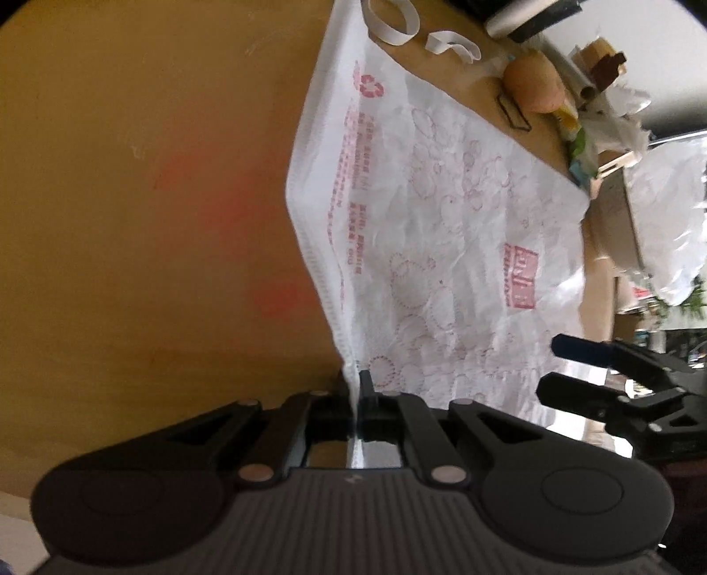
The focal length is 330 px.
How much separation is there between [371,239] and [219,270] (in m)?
0.082

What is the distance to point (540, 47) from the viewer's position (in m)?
0.335

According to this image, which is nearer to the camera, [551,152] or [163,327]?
[163,327]

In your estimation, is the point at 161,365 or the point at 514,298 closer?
the point at 161,365

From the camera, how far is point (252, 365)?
14.4 centimetres

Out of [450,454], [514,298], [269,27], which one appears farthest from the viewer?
[514,298]

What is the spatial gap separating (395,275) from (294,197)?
71mm

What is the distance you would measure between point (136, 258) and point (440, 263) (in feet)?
0.562

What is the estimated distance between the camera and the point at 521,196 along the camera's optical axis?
0.263 meters

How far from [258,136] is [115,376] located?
0.134m

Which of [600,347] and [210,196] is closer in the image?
[210,196]

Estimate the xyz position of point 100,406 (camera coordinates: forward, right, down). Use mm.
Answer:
(104, -107, 46)

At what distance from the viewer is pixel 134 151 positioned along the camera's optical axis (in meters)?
0.117

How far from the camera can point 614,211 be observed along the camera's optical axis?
1.126 feet

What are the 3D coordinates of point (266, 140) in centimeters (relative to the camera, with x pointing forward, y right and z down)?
(15.4, -4.4, -8.2)

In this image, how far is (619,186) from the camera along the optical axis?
328 mm

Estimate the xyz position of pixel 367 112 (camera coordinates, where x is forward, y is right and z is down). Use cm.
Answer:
(17.6, 1.0, -11.2)

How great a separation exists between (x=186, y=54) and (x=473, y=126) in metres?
0.217

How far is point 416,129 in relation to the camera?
197mm

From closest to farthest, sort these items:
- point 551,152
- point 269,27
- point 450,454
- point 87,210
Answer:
1. point 450,454
2. point 87,210
3. point 269,27
4. point 551,152

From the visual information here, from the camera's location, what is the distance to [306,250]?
158 mm

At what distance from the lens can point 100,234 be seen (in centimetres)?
11.0

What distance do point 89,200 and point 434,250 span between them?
0.193m
